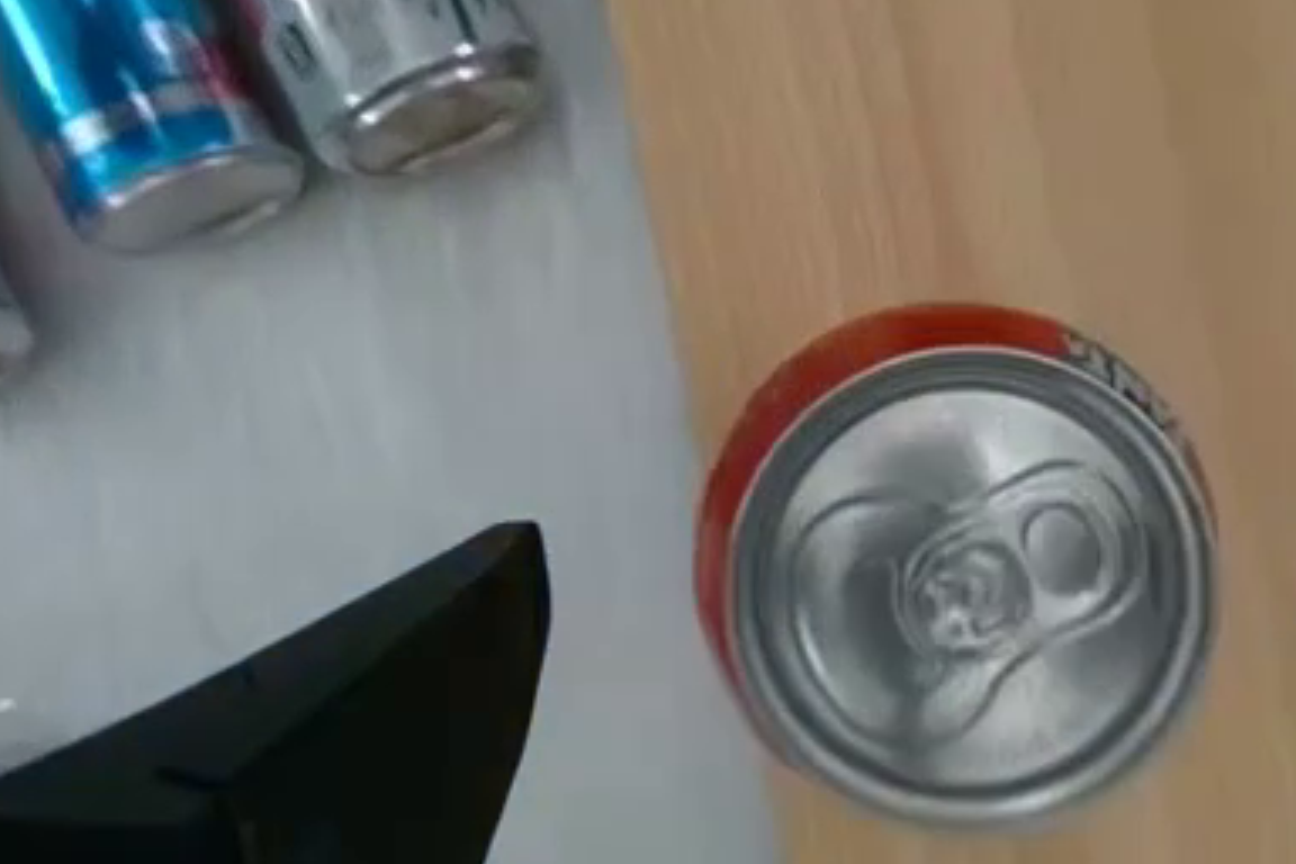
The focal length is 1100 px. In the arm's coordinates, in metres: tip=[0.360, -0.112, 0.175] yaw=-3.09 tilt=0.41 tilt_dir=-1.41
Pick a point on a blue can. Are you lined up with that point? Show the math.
Blue can: pixel (170, 163)
Where the gripper would land: (887, 495)
Error right in the image: about -0.160 m
Error up in the image: about 0.075 m
Image right, in the arm's axes = (cos(yaw), sin(yaw)) = (cos(-3.09), sin(-3.09)) = (-0.999, -0.052)
Image up, in the arm's axes = (-sin(yaw), cos(yaw)) = (0.052, -0.999)
Move = error right * image right + error up * image up = -0.160 * (-0.999, -0.052) + 0.075 * (0.052, -0.999) = (0.164, -0.067) m
New position = tip + move = (0.360, -0.112) + (0.164, -0.067) = (0.524, -0.179) m
Distance to move = sqrt(0.164^2 + (-0.067)^2) = 0.177 m
Lined up (within 0.02 m)? 0.177 >= 0.02, so no
